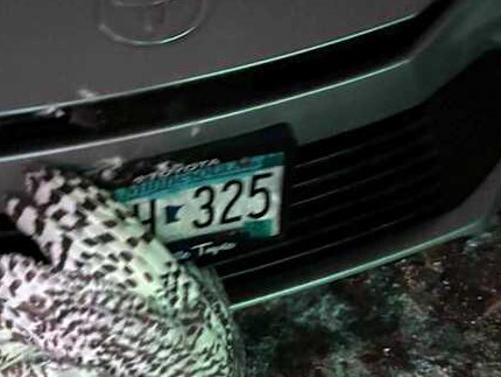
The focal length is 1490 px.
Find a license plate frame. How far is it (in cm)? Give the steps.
Location: (203, 173)
Endpoints: (117, 199), (289, 173)
Span in pixels = √((289 - 117)² + (199 - 173)²) = 174 px
Real span ≈ 23.5 cm
Depth = focal length × real span / span in pixels = 1490 × 23.5 / 174 = 201.2 cm
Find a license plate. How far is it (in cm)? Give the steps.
Location: (210, 194)
Endpoints: (119, 201), (284, 182)
Span in pixels = √((284 - 119)² + (201 - 182)²) = 166 px
Real span ≈ 23.0 cm
Depth = focal length × real span / span in pixels = 1490 × 23.0 / 166 = 206.4 cm
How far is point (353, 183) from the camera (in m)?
2.211
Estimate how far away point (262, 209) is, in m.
2.122
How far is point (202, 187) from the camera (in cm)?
204.8
